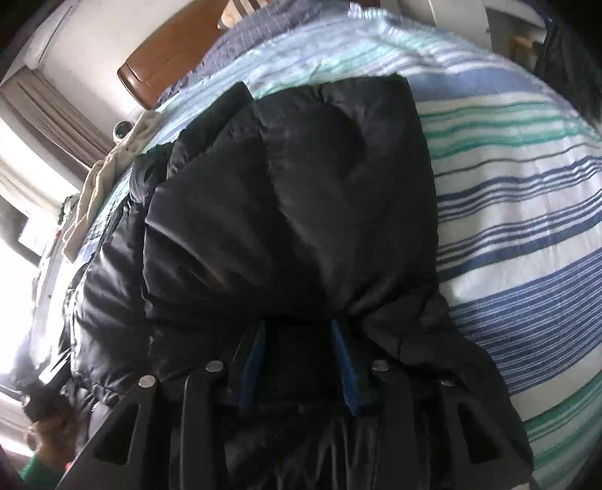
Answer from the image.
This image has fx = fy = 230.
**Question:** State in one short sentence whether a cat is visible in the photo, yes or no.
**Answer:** No, there is no cat visible in the photo.

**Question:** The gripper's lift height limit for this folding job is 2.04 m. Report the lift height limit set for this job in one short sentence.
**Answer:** The lift height limit is 2.04 m.

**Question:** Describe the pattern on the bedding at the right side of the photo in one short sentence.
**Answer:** It has blue and green stripes on a white background.

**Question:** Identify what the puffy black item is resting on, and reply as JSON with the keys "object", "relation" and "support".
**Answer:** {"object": "puffy black item", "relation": "on", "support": "bed"}

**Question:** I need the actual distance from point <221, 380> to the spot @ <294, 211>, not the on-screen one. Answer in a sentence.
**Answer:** The straight-line distance between point <221, 380> and the spot @ <294, 211> is 0.077 m.

